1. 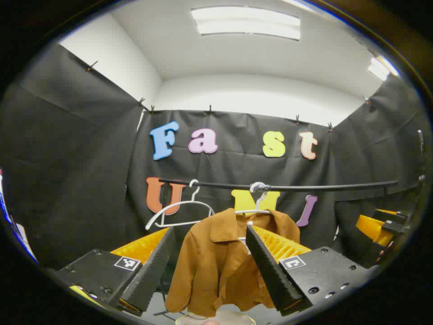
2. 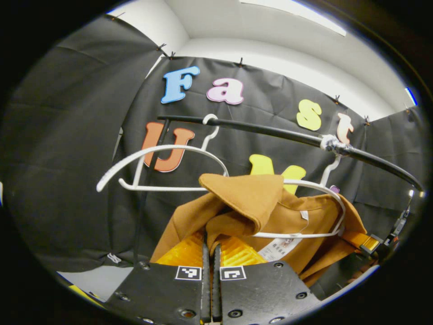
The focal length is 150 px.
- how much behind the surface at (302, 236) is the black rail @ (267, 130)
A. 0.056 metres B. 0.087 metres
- A. 0.056 metres
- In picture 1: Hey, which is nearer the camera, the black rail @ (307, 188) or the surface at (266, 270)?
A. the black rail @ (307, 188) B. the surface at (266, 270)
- B. the surface at (266, 270)
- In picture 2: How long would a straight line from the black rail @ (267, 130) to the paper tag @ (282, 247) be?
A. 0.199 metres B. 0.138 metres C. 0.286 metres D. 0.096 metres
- A. 0.199 metres
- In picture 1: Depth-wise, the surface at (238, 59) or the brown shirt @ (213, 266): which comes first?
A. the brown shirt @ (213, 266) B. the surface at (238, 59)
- A. the brown shirt @ (213, 266)
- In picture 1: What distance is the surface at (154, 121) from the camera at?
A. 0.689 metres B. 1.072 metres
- B. 1.072 metres
